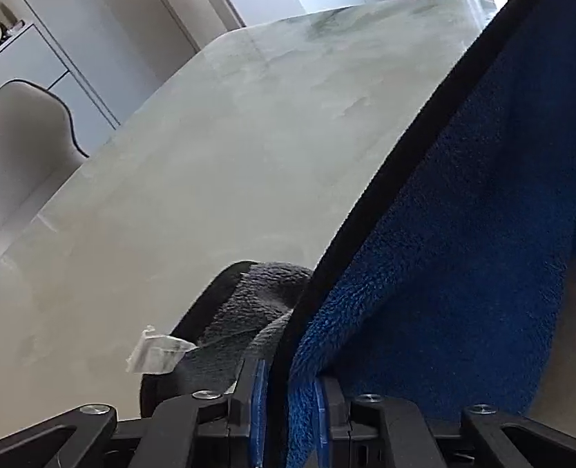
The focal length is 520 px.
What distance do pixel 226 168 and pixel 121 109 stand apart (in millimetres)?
1102

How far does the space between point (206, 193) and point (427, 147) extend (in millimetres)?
340

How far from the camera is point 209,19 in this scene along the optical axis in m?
1.43

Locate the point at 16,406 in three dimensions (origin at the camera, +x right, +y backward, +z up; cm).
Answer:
(-22.8, -37.4, -14.2)

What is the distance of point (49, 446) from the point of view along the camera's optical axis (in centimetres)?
7.7

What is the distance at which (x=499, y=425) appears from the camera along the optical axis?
8.3 cm

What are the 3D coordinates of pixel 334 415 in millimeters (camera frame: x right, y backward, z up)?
(10, -104, -38)

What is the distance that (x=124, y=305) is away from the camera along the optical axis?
396 mm

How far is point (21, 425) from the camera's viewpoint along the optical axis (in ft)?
1.16

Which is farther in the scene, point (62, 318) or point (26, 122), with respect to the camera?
point (26, 122)

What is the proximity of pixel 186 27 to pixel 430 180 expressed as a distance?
5.118 ft

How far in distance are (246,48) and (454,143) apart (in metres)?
0.62

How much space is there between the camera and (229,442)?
0.09 metres

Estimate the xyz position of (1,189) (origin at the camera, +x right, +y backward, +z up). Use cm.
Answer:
(-66.0, -106.5, 10.7)

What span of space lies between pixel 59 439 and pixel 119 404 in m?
0.26

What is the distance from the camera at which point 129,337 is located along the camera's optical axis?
1.197 ft

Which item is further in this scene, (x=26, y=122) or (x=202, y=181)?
(x=26, y=122)

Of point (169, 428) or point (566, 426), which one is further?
point (566, 426)

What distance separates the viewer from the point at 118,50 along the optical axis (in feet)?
4.58

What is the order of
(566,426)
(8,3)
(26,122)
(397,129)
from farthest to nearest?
(8,3), (26,122), (397,129), (566,426)

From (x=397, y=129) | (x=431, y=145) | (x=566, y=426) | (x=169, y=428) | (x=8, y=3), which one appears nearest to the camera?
(x=169, y=428)

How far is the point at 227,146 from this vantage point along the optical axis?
0.50m

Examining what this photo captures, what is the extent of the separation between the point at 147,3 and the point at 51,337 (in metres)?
1.30
